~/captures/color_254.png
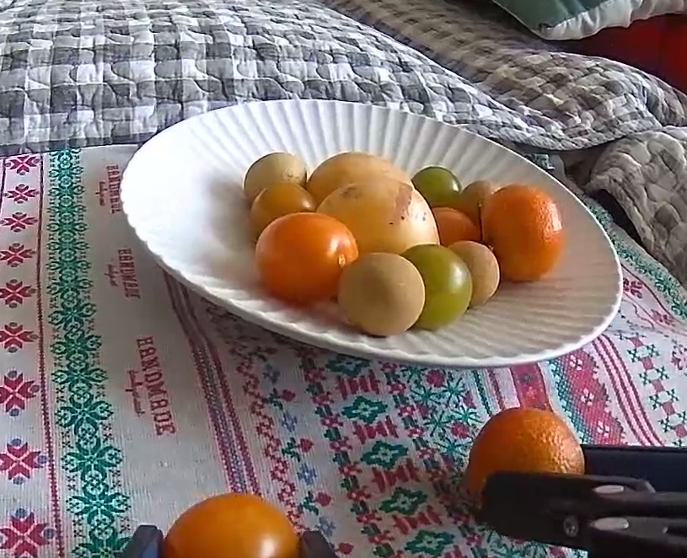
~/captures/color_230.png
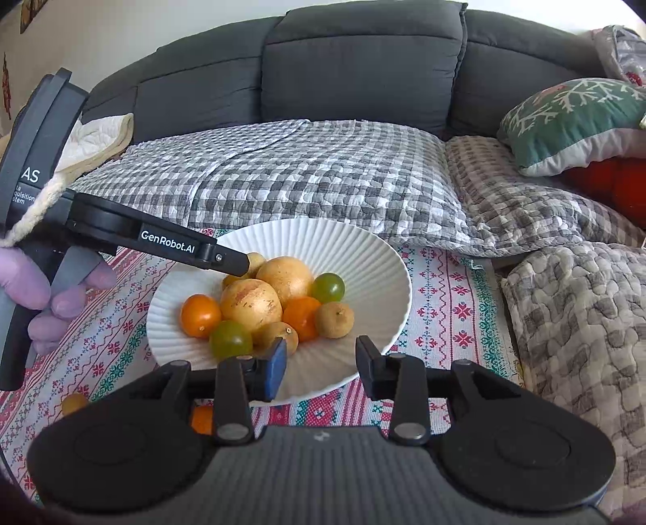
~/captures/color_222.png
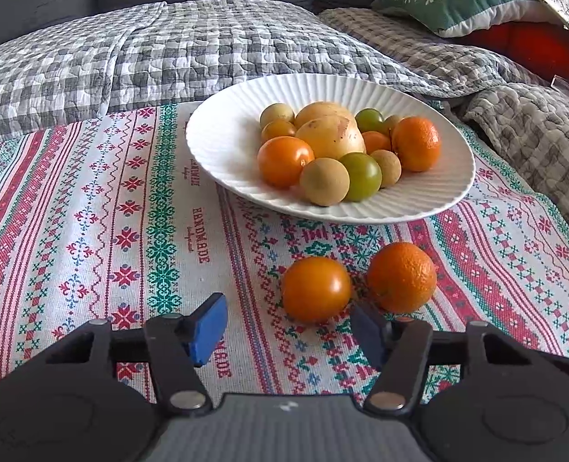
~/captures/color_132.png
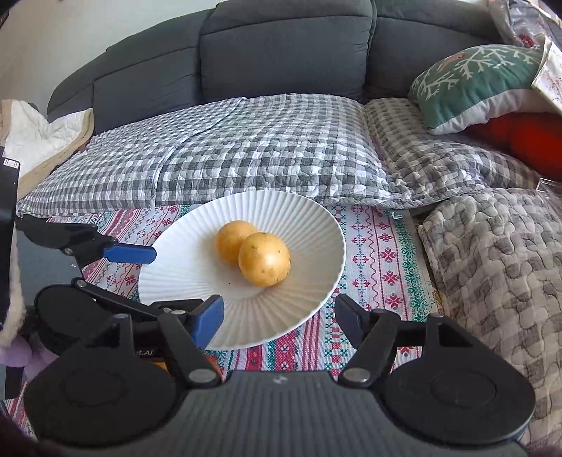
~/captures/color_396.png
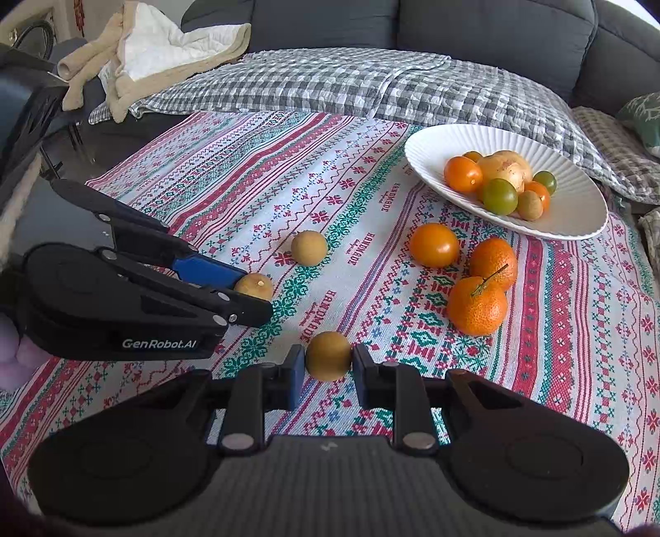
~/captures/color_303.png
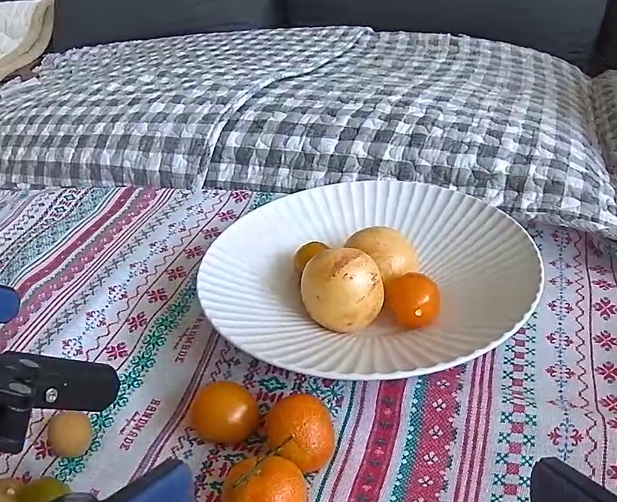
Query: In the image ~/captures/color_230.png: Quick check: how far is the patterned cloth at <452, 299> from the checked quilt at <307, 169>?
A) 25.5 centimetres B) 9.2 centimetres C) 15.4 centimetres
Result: A
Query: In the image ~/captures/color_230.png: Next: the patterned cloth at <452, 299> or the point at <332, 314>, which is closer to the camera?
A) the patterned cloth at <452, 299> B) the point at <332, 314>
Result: B
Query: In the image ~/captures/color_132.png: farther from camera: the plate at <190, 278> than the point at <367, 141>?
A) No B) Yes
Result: A
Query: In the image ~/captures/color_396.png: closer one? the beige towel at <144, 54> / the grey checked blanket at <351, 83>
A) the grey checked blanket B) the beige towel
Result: A
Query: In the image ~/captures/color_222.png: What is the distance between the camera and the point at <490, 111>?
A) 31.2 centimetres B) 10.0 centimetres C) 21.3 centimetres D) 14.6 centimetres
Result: A
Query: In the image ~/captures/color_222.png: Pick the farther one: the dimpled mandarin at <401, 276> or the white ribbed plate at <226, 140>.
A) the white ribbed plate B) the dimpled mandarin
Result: A
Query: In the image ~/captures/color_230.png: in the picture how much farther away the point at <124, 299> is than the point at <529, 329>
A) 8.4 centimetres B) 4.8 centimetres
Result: A
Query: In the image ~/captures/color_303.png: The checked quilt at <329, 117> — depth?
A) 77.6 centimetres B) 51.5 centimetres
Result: B
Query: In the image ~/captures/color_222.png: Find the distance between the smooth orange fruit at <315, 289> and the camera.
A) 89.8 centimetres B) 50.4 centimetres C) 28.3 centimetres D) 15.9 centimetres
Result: D
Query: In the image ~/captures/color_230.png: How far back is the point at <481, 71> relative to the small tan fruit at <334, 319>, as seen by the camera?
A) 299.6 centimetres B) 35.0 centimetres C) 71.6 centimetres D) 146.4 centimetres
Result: B
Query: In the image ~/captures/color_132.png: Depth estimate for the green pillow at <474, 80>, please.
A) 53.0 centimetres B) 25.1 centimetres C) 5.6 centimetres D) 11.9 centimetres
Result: B
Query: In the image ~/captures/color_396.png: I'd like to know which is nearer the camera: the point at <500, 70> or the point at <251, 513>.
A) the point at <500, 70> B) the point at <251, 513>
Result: B
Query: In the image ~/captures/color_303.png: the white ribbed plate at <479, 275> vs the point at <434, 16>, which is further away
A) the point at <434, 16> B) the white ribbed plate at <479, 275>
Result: A
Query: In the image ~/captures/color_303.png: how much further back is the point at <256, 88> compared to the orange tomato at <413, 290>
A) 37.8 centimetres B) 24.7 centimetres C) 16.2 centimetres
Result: B
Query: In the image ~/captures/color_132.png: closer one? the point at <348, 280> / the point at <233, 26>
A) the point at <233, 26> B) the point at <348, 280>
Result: B
